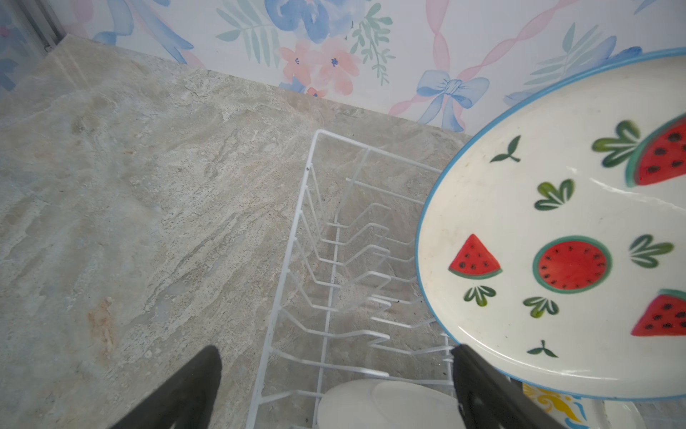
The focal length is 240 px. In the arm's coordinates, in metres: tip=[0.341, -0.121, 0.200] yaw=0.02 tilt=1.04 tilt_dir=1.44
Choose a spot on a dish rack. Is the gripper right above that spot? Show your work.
Dish rack: pixel (353, 325)
Going straight down, the gripper lands at: (287, 373)
Gap right in the picture: about 0.074 m
Gap up in the picture: about 0.047 m
Picture right, in the arm's axes = (cos(yaw), sin(yaw)) = (cos(0.02), sin(0.02)) = (1.000, 0.020)
Picture up, in the arm's axes = (-sin(yaw), cos(yaw)) = (-0.020, 1.000)
Move = gap right * picture right + gap up * picture up = 0.074 * (1.000, 0.020) + 0.047 * (-0.020, 1.000) = (0.073, 0.048) m
Target = tip + move = (0.341, -0.121) + (0.073, 0.048) = (0.414, -0.073) m
Length of the move = sqrt(0.073^2 + 0.048^2) = 0.087 m
Lined up (within 0.02 m)? 0.087 >= 0.02, so no
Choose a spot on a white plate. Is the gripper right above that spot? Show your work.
White plate: pixel (553, 331)
Going straight down, the gripper lands at: (287, 373)
Gap right in the picture: about 0.176 m
Gap up in the picture: about 0.020 m
Picture right, in the arm's axes = (cos(yaw), sin(yaw)) = (cos(0.02), sin(0.02)) = (1.000, 0.020)
Picture up, in the arm's axes = (-sin(yaw), cos(yaw)) = (-0.020, 1.000)
Move = gap right * picture right + gap up * picture up = 0.176 * (1.000, 0.020) + 0.020 * (-0.020, 1.000) = (0.176, 0.024) m
Target = tip + move = (0.341, -0.121) + (0.176, 0.024) = (0.517, -0.097) m
Length of the move = sqrt(0.176^2 + 0.024^2) = 0.178 m
Lined up (within 0.02 m)? 0.178 >= 0.02, so no
